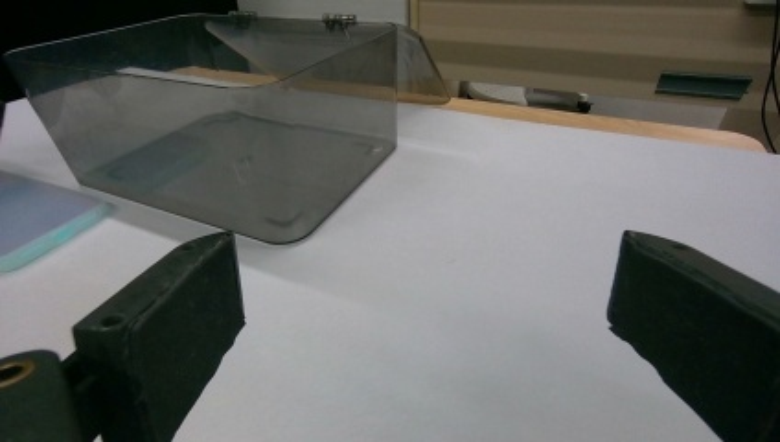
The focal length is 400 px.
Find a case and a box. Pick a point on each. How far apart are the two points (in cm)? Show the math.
Case: pixel (35, 216), depth ≈ 28.2 cm
Box: pixel (229, 139), depth ≈ 20.9 cm
Gap in the image plane ≈ 17.2 cm
Depth gap = 28.2 − 20.9 = 7.3 cm
Straight-line distance = √(gap in the image plane² + depth gap²) = √(17.2² + 7.3²) = 18.7 cm
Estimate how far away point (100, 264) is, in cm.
23.8
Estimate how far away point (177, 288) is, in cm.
6.8
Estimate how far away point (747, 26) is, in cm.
102.9
